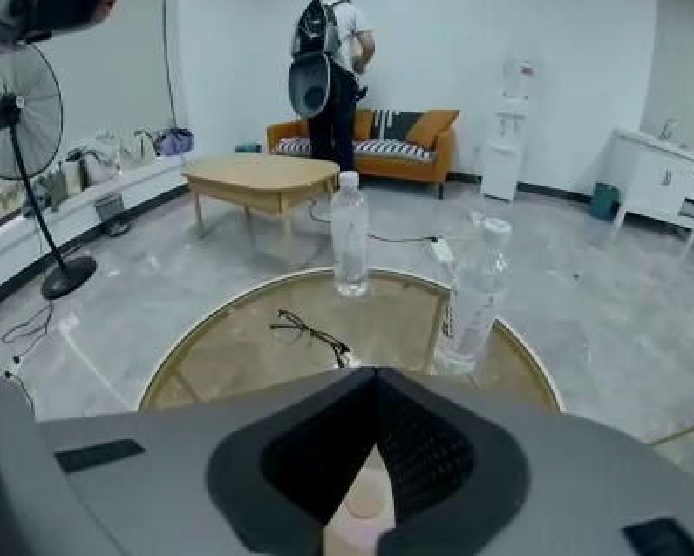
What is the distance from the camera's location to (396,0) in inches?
63.10

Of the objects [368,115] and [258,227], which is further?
[368,115]

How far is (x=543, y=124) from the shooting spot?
1.737 m

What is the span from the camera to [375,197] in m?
2.067

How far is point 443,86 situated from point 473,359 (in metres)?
2.552

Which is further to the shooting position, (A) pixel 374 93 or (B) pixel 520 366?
(A) pixel 374 93

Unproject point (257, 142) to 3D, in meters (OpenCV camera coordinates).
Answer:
(-1.160, -1.664, 2.993)

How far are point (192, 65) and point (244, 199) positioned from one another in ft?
6.769

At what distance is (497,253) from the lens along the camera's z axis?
0.770ft

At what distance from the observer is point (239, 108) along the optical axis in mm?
2580

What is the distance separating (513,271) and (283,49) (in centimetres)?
308.1

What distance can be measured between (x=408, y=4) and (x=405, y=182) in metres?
1.713

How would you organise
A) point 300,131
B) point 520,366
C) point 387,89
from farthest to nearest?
point 300,131 → point 387,89 → point 520,366

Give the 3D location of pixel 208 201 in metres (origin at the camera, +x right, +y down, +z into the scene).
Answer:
(-1.252, -0.652, 2.193)

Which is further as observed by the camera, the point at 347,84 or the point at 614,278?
the point at 347,84

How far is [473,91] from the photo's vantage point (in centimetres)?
185.7

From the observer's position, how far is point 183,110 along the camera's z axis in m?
2.073

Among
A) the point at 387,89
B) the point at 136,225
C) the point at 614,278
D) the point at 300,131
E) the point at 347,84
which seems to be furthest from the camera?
the point at 300,131

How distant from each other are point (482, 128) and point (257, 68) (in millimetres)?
2599

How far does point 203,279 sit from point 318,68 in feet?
4.992

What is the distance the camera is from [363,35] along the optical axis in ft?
4.649

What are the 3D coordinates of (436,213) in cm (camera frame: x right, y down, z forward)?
(64.8, -46.1, 180.1)

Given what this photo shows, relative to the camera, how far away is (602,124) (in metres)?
1.467
